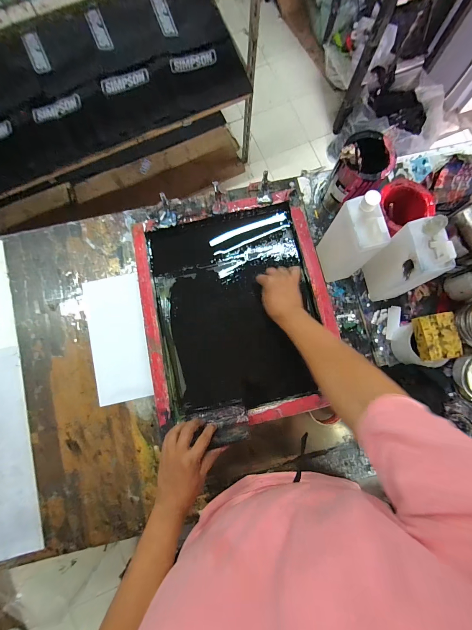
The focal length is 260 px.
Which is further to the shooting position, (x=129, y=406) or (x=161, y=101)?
(x=161, y=101)

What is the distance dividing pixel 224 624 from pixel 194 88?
1.683 meters

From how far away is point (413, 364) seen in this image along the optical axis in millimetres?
550

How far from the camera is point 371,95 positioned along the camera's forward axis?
1527mm

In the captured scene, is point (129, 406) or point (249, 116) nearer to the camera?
point (129, 406)

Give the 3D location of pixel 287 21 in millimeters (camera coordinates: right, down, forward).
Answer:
(342, -1885, 1843)

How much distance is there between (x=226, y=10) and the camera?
1.516 meters

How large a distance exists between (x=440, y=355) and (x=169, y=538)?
58.8 centimetres

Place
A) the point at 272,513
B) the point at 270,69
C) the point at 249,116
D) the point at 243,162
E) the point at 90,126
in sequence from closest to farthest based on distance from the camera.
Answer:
the point at 272,513
the point at 90,126
the point at 249,116
the point at 243,162
the point at 270,69

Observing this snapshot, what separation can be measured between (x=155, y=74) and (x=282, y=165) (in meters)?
0.805

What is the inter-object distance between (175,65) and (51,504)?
164.8 centimetres

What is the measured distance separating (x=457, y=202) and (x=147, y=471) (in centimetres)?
87.0

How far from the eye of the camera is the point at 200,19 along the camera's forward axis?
126.8cm

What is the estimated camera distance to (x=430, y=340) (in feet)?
1.710

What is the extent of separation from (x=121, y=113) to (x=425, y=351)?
4.832 ft

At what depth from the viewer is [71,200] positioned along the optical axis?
169.5cm

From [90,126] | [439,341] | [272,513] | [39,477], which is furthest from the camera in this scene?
[90,126]

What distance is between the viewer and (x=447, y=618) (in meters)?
0.136

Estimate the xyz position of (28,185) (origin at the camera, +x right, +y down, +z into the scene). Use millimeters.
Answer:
(-896, -551, 1214)

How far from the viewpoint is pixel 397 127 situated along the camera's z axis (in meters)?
1.449

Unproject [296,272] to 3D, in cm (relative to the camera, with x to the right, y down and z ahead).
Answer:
(13.4, -8.9, 57.8)

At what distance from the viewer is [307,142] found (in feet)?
5.539

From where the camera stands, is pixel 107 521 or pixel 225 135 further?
pixel 225 135
